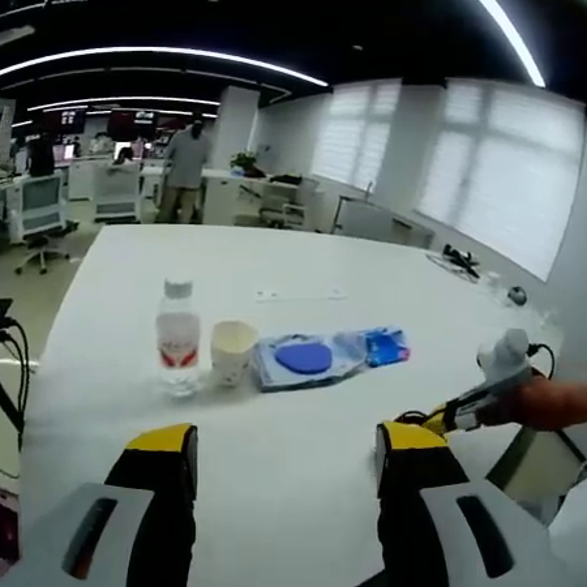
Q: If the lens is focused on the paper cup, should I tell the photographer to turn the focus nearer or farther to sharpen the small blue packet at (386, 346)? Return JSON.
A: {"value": "farther"}
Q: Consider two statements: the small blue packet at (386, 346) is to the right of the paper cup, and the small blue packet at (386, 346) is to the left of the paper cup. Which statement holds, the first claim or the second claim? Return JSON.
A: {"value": "the first claim"}
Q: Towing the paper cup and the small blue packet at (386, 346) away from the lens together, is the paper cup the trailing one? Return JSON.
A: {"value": "yes"}
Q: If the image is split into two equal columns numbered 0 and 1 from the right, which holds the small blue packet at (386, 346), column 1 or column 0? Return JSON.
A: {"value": "column 0"}
